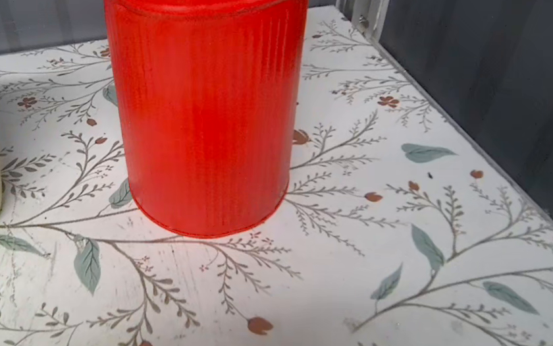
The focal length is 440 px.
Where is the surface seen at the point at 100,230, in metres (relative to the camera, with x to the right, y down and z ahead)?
(-0.107, 0.033, 0.254)

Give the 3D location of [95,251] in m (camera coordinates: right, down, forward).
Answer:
(-0.106, 0.043, 0.245)

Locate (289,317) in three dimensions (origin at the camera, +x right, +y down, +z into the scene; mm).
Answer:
(4, 67, 236)

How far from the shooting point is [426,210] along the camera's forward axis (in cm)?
29.5

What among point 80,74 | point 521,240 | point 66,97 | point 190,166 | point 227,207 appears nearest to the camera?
point 190,166

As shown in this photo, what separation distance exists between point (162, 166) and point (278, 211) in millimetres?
83

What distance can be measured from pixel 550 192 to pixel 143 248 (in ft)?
0.901

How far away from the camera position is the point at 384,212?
29.1cm

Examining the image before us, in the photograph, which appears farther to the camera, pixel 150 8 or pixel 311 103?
pixel 311 103

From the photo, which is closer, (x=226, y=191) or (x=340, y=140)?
(x=226, y=191)

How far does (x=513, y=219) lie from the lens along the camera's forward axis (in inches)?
11.69

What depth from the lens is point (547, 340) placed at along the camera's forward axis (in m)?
0.248

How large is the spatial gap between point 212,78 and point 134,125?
0.057m

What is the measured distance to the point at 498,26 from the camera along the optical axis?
36.9 centimetres

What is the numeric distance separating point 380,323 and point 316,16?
30.7cm

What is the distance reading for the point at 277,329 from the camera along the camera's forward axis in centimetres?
23.0

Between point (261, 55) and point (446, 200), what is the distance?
0.534 feet

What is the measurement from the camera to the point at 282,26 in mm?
193

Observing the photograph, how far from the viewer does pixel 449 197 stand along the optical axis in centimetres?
30.4

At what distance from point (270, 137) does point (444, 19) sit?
253 mm

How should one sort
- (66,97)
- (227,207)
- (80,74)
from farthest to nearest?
(80,74) → (66,97) → (227,207)

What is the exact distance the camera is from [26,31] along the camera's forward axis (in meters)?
0.406

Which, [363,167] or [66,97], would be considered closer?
[363,167]
